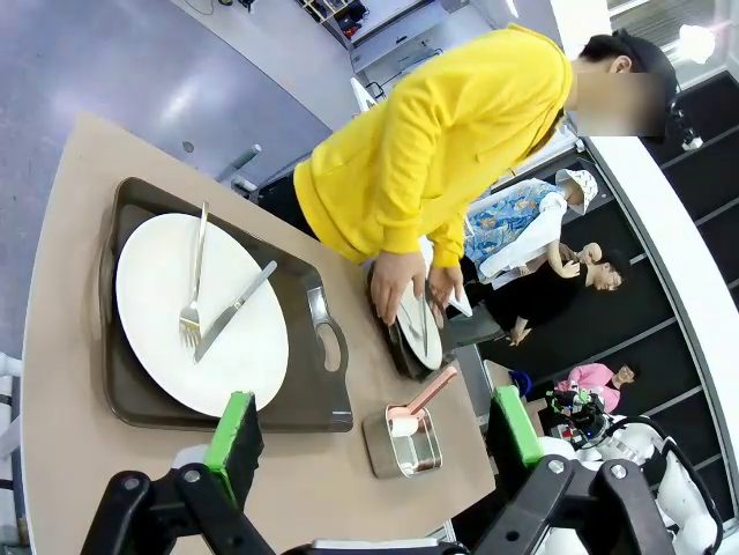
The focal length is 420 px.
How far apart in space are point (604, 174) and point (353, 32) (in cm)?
321.6

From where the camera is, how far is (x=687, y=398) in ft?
9.90

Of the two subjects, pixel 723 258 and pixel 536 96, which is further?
pixel 723 258

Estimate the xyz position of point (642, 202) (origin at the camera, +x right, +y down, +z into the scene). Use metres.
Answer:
(2.761, -0.816, 3.558)

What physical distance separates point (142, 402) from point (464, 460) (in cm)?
85.0

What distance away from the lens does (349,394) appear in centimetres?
68.0

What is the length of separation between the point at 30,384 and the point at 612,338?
14.198 ft

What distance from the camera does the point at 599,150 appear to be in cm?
389.8

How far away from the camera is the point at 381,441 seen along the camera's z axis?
2.081ft

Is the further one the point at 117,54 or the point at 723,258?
the point at 723,258

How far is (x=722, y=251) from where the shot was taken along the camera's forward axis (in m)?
2.99

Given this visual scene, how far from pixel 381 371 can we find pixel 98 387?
0.57 meters

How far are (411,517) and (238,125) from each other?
7.827 ft

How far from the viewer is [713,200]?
308.2 cm

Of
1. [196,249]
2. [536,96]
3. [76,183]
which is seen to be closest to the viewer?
[76,183]

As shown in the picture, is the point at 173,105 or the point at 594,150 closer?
the point at 173,105

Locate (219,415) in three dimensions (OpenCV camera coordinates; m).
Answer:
(-0.155, 0.137, 0.404)

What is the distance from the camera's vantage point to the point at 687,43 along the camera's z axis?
9.330ft

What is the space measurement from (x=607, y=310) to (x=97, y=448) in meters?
4.33

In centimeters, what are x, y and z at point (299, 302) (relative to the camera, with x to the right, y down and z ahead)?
(-11.2, 3.0, 66.9)

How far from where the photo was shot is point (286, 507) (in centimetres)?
45.1

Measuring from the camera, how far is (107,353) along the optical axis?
1.119 feet

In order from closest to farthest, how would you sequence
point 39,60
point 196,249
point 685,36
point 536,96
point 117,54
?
point 196,249, point 536,96, point 39,60, point 117,54, point 685,36
